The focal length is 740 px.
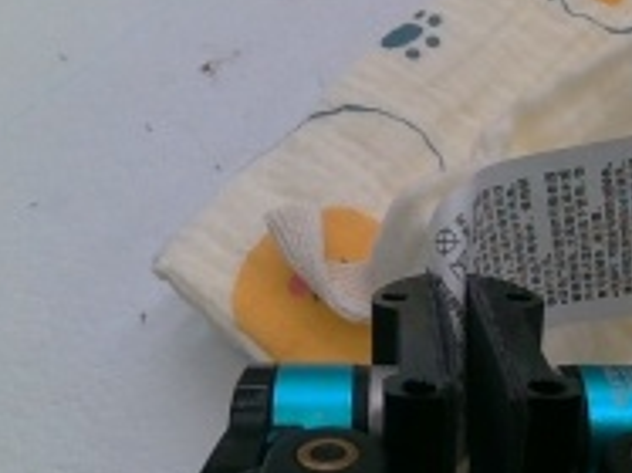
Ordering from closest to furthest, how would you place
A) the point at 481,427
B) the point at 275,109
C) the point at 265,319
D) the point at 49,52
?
the point at 481,427
the point at 265,319
the point at 275,109
the point at 49,52

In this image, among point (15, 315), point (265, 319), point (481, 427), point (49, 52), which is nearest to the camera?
point (481, 427)

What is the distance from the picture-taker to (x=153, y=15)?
25.9 cm

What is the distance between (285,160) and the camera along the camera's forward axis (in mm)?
166

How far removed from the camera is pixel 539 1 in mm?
187

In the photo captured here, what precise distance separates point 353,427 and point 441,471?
11 mm

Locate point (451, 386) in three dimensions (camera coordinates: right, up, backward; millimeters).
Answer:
(15, -17, -79)

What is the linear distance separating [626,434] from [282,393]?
0.037m

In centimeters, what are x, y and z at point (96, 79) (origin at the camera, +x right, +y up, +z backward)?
(-6.9, 4.9, -24.5)

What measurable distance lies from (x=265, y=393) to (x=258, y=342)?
5.6 cm

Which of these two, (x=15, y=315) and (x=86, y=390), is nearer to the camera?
(x=86, y=390)

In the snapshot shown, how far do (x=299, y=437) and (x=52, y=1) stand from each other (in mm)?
253

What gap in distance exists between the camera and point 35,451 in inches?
6.47

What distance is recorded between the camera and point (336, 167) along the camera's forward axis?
16.0cm

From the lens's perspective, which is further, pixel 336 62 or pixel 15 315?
pixel 336 62

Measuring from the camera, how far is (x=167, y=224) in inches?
7.74

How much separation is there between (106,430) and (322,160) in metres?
0.076

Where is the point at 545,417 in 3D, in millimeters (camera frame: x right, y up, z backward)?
(24, -19, -73)

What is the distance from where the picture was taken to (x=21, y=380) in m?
0.178

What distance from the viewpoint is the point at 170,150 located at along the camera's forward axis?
214 millimetres

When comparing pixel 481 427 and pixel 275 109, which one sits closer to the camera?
pixel 481 427

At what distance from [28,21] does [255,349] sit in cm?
19.1

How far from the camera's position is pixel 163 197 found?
0.666 ft
